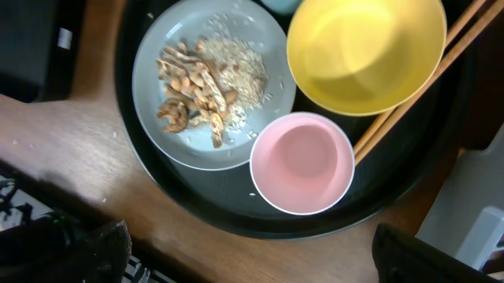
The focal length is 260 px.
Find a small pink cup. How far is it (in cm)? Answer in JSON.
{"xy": [302, 158], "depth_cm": 26.8}
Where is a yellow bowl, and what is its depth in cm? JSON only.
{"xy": [366, 43], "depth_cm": 24.5}
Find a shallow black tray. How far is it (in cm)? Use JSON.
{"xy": [210, 192], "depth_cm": 30.0}
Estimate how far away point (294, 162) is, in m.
0.27
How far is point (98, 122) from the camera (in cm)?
34.2
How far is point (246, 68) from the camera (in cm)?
27.0
